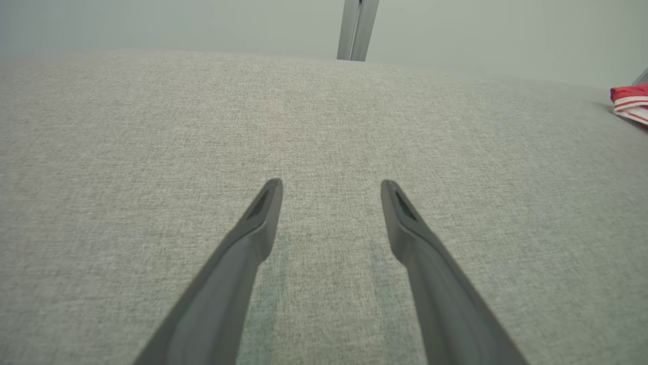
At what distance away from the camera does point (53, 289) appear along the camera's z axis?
0.098 metres

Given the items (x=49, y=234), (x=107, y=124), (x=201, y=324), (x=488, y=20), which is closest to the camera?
(x=201, y=324)

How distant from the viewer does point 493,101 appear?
0.274m

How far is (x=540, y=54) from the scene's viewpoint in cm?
67.3

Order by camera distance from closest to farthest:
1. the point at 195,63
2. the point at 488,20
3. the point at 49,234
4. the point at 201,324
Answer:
the point at 201,324 < the point at 49,234 < the point at 195,63 < the point at 488,20

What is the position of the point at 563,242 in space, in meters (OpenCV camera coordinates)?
(0.149, 0.042, 0.146)

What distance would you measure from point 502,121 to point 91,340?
327 millimetres

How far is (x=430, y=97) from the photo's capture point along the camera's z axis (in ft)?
0.849

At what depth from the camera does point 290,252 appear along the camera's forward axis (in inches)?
4.83

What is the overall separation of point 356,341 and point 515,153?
198 mm

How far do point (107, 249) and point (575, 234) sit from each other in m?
0.267

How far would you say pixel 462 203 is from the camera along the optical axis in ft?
0.514

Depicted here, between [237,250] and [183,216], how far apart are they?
0.247 feet

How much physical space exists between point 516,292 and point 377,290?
7.4 cm

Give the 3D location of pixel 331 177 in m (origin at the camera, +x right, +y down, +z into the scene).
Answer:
(0.005, 0.002, 0.159)

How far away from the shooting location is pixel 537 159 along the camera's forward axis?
0.657 feet

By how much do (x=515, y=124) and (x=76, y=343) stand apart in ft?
1.127

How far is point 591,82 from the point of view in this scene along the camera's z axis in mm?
753

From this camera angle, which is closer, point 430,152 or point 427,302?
point 427,302

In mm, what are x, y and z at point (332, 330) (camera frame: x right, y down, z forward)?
(4, 66, 103)

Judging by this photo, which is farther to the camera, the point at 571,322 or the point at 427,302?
the point at 571,322

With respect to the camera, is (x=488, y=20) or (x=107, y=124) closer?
(x=107, y=124)

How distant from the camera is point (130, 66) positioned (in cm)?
24.1
